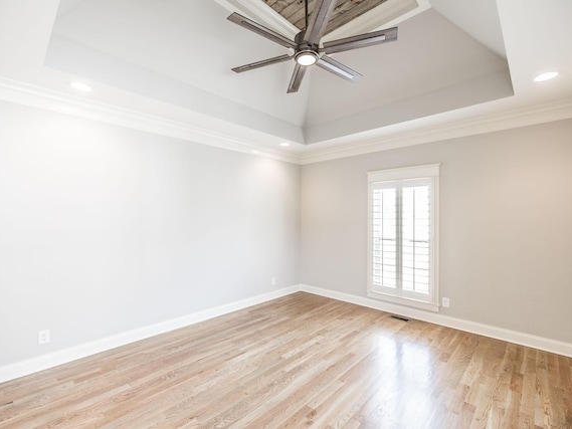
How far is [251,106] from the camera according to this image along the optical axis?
402 centimetres

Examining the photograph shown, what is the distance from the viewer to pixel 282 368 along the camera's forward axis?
2.80 m

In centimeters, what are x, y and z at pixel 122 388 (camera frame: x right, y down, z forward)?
(-142, 151, 249)

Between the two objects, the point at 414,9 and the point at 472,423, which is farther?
the point at 414,9

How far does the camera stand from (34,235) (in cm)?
276

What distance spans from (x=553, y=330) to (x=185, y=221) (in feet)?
14.8

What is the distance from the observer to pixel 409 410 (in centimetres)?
219

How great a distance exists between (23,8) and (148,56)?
126cm

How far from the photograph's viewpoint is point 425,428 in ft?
6.54

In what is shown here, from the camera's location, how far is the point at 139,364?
2.89 meters

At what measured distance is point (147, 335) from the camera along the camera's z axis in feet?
11.5

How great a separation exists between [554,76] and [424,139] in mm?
1578

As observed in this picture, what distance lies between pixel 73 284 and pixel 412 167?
14.5 ft

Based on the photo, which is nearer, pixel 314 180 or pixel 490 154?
pixel 490 154

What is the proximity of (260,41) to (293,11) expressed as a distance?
0.51 m

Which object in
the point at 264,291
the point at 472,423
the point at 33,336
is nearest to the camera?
the point at 472,423

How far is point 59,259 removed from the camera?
9.51ft

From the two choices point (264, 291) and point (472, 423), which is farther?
point (264, 291)

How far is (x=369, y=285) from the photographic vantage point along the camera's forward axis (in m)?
4.60

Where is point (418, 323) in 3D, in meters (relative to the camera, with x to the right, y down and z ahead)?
(1.84, 1.50, 3.96)

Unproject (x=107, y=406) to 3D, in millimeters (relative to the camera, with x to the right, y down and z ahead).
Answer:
(-1401, 1504, 2243)

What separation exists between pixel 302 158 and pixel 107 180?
340cm

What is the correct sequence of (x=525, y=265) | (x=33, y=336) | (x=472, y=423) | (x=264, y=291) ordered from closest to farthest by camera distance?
1. (x=472, y=423)
2. (x=33, y=336)
3. (x=525, y=265)
4. (x=264, y=291)
